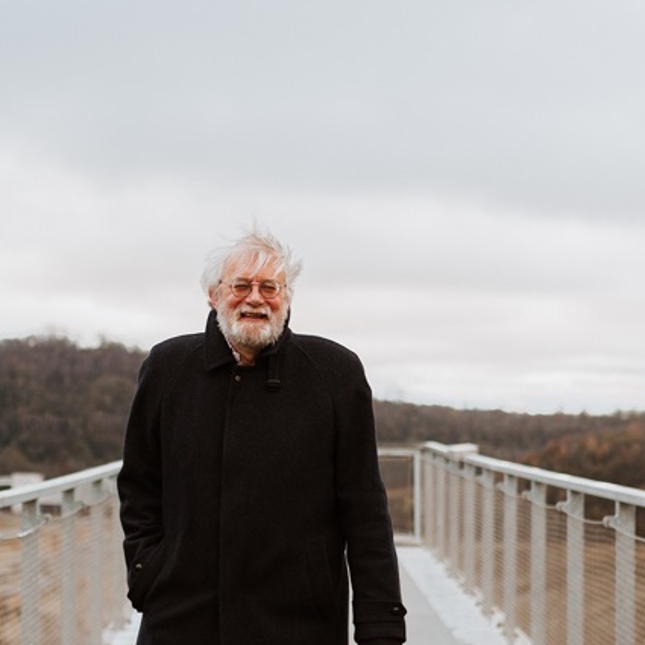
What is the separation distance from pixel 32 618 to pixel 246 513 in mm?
2669

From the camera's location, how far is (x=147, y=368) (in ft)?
10.3

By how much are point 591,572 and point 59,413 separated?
2075 inches

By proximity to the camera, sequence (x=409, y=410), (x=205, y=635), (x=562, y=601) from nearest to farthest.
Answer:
(x=205, y=635)
(x=562, y=601)
(x=409, y=410)

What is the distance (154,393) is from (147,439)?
95 millimetres

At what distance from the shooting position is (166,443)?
3083mm

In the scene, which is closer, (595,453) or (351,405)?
(351,405)

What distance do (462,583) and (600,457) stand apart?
19.7 meters

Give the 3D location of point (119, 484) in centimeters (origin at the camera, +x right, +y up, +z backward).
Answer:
(-41, -33, -320)

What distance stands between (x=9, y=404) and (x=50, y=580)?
5741 centimetres

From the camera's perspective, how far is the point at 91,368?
196 ft

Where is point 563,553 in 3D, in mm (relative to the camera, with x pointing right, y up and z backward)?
(976, -935, -6517)

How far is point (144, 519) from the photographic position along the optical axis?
3.12m

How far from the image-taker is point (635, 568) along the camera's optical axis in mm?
5153

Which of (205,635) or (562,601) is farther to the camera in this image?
(562,601)

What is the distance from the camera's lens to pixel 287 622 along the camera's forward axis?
9.78ft

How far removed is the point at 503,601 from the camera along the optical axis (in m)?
8.67

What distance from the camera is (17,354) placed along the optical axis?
63561 mm

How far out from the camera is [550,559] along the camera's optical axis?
274 inches

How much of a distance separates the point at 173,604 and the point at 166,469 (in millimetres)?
260

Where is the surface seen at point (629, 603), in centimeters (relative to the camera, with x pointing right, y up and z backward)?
(99, -91, -523)

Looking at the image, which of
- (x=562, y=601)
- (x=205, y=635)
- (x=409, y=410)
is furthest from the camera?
(x=409, y=410)

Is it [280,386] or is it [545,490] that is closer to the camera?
[280,386]
